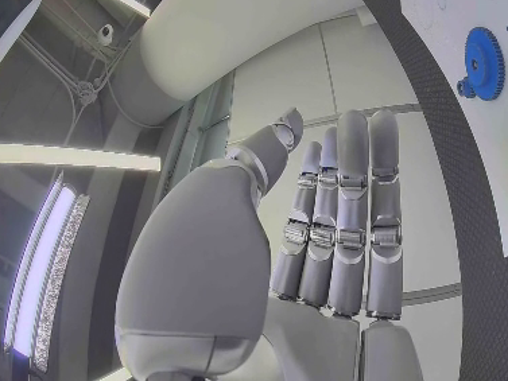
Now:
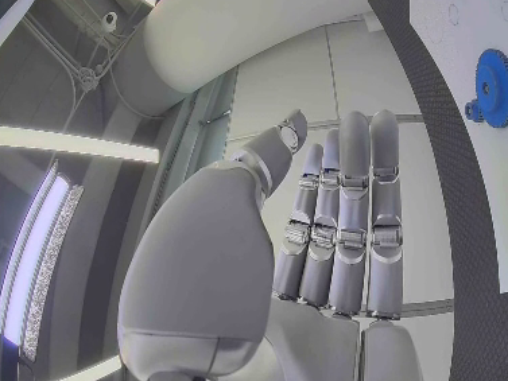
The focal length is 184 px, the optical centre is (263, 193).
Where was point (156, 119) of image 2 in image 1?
[156, 128]
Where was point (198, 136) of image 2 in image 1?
[198, 142]
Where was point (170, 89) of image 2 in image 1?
[168, 97]
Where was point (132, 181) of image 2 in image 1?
[135, 190]
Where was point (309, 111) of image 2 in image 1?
[306, 109]
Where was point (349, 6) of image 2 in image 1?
[342, 2]
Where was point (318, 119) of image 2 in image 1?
[316, 116]
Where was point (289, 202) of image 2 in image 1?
[287, 201]
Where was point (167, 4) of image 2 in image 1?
[162, 14]
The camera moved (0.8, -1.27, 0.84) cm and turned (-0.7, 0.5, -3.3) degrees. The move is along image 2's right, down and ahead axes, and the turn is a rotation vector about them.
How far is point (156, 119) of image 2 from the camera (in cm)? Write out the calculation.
In image 1: (156, 128)
Lens distortion: too large to triangulate
Depth by eye ≈ 193.6 cm
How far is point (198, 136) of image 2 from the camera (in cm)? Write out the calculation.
In image 1: (198, 142)
Lens distortion: too large to triangulate
Depth by eye ≈ 203.2 cm
